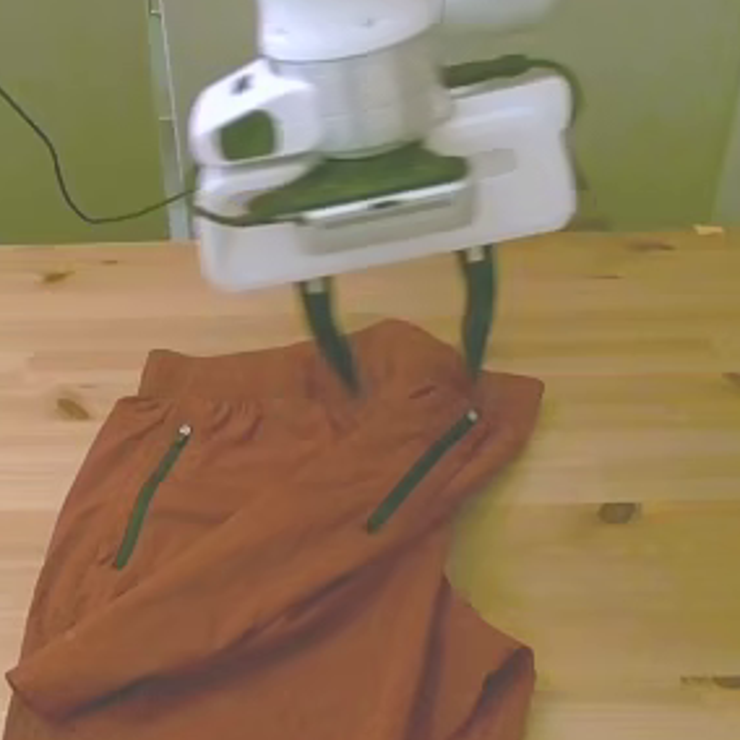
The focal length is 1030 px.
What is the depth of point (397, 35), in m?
0.484
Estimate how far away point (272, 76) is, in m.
0.493
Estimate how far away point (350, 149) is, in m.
0.509
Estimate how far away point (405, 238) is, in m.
0.546
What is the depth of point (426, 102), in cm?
50.4
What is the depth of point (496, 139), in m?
0.518
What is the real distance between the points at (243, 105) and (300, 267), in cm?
9.9
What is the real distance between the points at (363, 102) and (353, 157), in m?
0.036
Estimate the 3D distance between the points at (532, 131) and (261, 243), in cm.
15.0
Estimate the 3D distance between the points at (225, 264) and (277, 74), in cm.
11.2
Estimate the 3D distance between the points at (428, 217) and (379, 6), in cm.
11.9
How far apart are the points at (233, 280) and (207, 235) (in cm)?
3.1
